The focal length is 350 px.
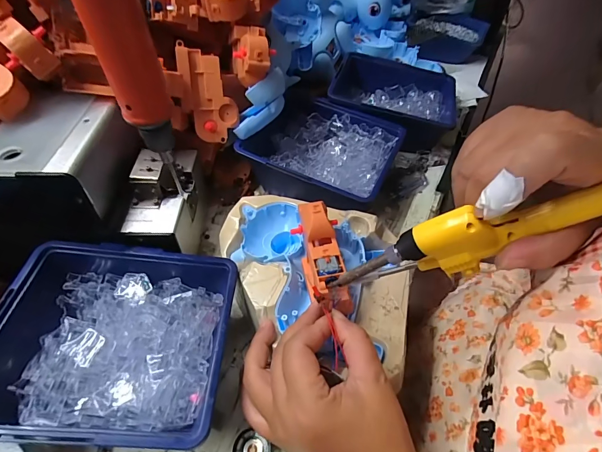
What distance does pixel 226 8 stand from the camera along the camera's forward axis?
34.6cm

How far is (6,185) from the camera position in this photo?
0.25 metres

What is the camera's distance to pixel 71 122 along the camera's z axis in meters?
0.29

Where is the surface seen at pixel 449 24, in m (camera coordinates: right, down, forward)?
(0.287, -0.389, 0.668)

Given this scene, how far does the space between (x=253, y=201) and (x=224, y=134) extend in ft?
0.27

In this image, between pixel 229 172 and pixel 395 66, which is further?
pixel 395 66

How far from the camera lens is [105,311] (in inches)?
11.40

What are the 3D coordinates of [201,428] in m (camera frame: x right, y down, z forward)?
(-0.062, 0.127, 0.218)

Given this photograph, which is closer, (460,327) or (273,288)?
(273,288)

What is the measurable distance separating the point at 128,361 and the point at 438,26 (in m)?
0.73

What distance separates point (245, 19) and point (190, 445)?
0.38m

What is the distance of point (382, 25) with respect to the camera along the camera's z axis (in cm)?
61.5

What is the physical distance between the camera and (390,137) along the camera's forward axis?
42.4 cm

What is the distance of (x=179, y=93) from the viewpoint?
0.34 m

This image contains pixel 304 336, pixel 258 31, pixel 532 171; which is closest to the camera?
pixel 532 171

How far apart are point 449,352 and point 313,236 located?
0.548 feet

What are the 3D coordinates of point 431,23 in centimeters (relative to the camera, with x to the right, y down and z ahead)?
(24.3, -37.9, 64.7)

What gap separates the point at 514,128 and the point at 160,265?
282 millimetres

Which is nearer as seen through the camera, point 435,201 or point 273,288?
point 273,288

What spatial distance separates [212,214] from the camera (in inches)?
16.66

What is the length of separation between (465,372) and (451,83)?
15.73 inches

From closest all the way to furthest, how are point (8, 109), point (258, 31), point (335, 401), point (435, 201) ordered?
point (335, 401) < point (8, 109) < point (258, 31) < point (435, 201)

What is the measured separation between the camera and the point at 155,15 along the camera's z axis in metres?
0.33
